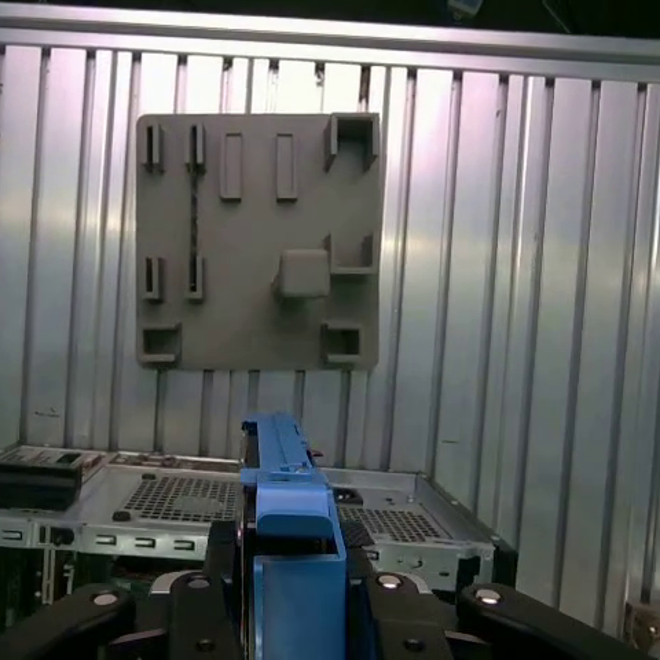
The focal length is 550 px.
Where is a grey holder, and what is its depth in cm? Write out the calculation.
Pixel: (259, 223)
Endpoints: (258, 116), (258, 369)
Size in pixels = 369 - 116 = 253 px
Physical size ~ 21.6 cm
Distance = focal length * physical size / size in pixels = 550 * 21.6 / 253 = 47.0 cm
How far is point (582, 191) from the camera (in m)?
0.470
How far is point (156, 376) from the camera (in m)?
0.476
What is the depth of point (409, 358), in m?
0.473
